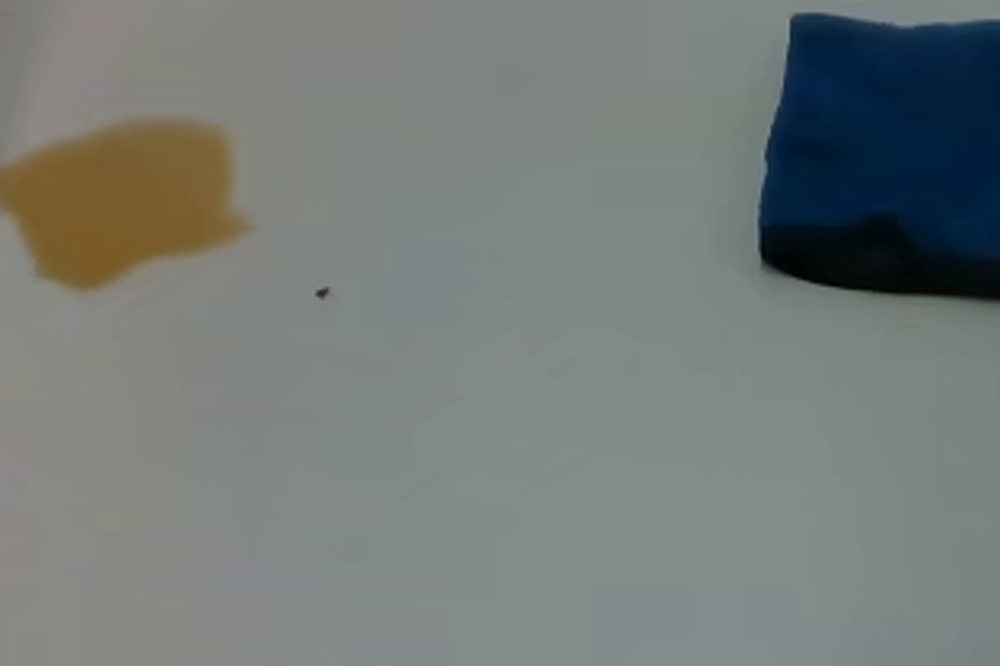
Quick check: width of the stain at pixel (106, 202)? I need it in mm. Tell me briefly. Width-wise, the stain at pixel (106, 202) comes in at 67 mm.
